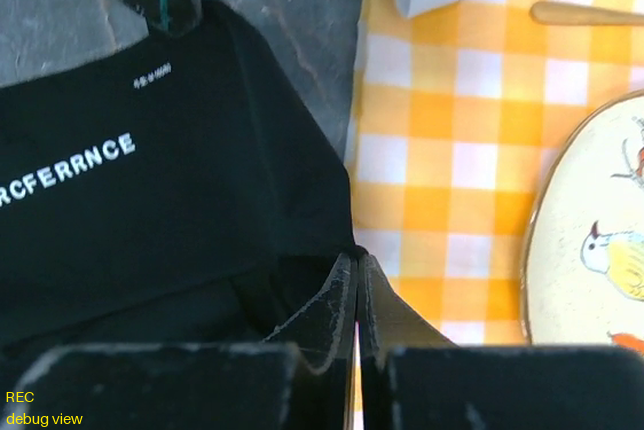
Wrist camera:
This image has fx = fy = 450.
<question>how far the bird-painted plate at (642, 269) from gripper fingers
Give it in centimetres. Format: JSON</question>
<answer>{"estimate_cm": 19.6}</answer>
